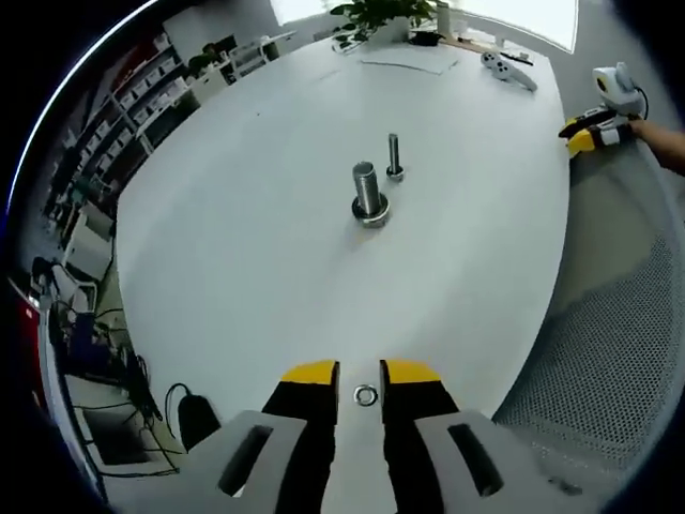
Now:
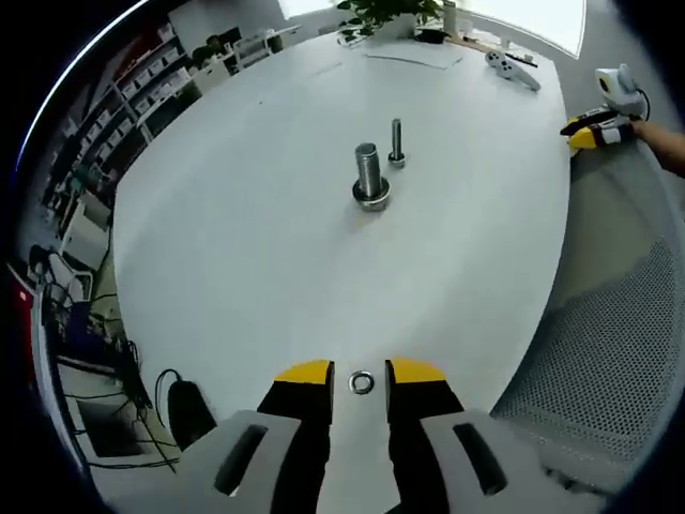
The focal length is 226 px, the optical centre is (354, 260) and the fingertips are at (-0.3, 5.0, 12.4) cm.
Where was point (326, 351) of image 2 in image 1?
[330, 355]
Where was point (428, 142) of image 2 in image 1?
[425, 150]
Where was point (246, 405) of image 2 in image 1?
[251, 407]
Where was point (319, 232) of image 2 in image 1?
[320, 250]
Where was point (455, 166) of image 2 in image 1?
[453, 175]
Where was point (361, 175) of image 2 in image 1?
[359, 192]
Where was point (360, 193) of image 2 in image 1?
[359, 210]
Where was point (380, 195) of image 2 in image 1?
[379, 212]
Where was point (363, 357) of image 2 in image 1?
[365, 363]
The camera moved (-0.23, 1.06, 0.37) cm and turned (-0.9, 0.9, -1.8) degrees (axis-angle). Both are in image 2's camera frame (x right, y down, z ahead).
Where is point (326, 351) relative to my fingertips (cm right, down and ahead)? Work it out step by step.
Same point in image 1: (330, 355)
Lens distortion: small
Without the rotation = (330, 355) rotated by (0.9, -0.9, 1.8) degrees = (324, 350)
Parallax in x = 324 - 326 = -2 px, too small to triangulate
Estimated depth: about 17.4 cm
Right of the camera: about -2.3 cm
Down from the camera: about 7.5 cm
Offset = (right, down, depth) - fingertips = (-2.3, 7.5, 17.4) - (-0.3, 5.0, 12.4) = (-2.0, 2.5, 5.0) cm
Between the fingers? no
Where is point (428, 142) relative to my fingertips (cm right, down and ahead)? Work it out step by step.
Same point in image 1: (425, 150)
Lens distortion: too large to triangulate
Estimated depth: about 25.2 cm
Right of the camera: about 9.6 cm
Down from the camera: about -15.1 cm
Offset = (right, down, depth) - fingertips = (9.6, -15.1, 25.2) - (-0.3, 5.0, 12.4) = (9.9, -20.1, 12.8) cm
Between the fingers? no
